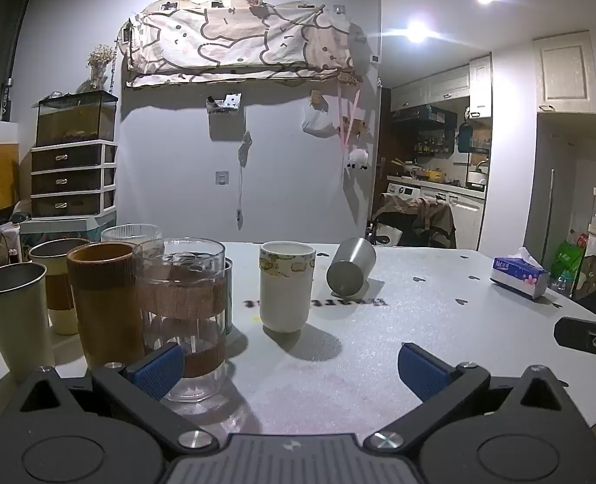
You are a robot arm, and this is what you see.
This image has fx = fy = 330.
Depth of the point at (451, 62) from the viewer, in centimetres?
213.5 cm
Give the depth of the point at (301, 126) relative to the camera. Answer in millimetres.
1310 mm
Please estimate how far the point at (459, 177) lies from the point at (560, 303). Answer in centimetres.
257.8 cm
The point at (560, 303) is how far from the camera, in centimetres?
51.4 cm
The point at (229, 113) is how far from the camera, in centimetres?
124.4 cm
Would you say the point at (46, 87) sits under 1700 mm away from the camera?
yep
